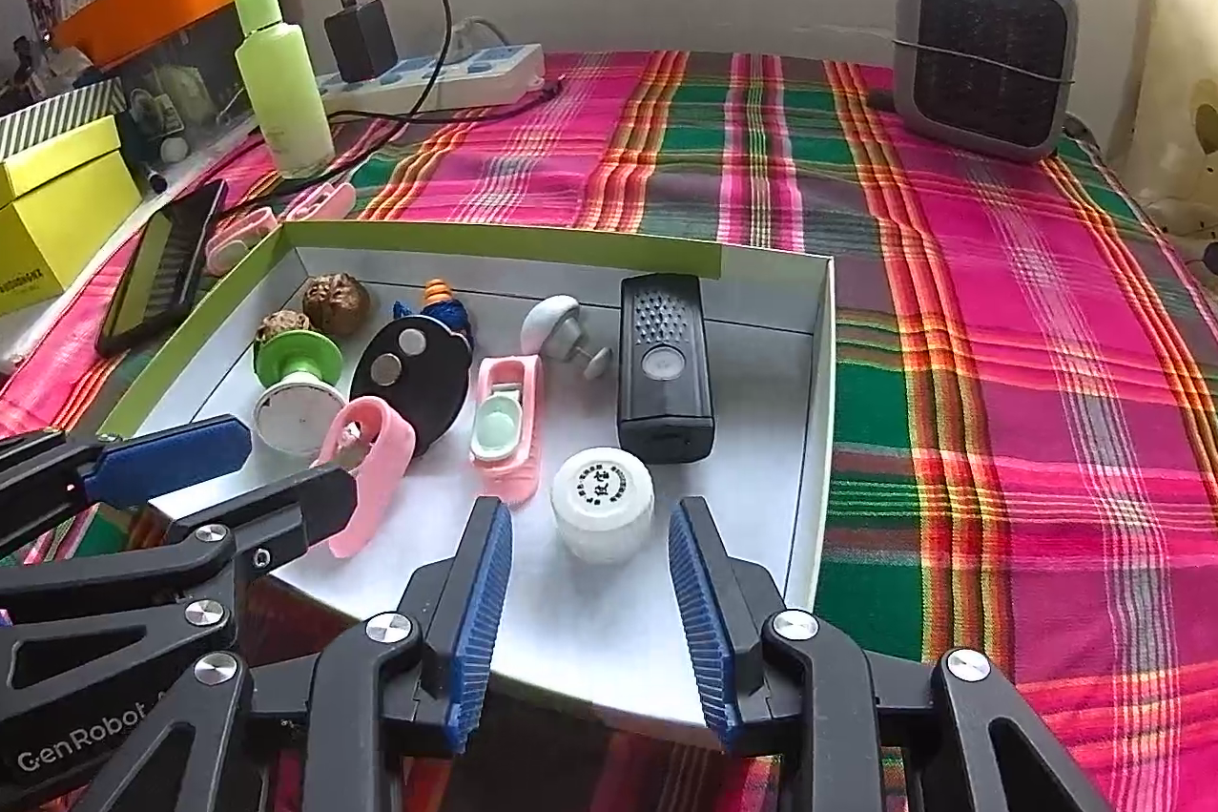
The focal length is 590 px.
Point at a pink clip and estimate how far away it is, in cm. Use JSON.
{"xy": [505, 423], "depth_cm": 16.6}
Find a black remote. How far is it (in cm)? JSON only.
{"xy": [665, 419], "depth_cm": 16.0}
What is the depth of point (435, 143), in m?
0.363
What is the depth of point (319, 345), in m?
0.197
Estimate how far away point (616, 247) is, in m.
0.205
